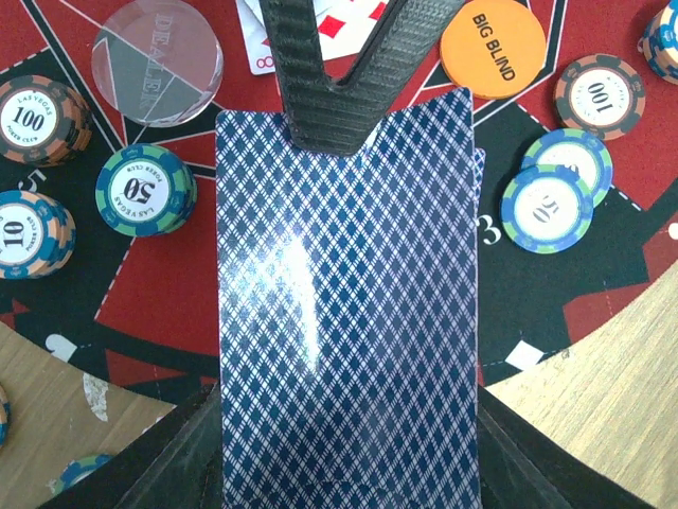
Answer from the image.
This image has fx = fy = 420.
[request] I wonder if point (458, 461) is further away from the camera than the mat @ (127, 308).
[reply] nope
[request] How far is point (617, 380) from where the picture was taken?
[reply] 18.7 centimeters
[request] Give me the depth of point (507, 450).
[reply] 6.6 centimeters
[request] Of point (24, 330) and point (453, 370), which one is farther from the camera?
[reply] point (24, 330)
[request] please estimate depth for point (82, 439)
[reply] 19.3 centimeters
[request] What is the depth value of point (53, 320)?
[reply] 19.5 centimeters
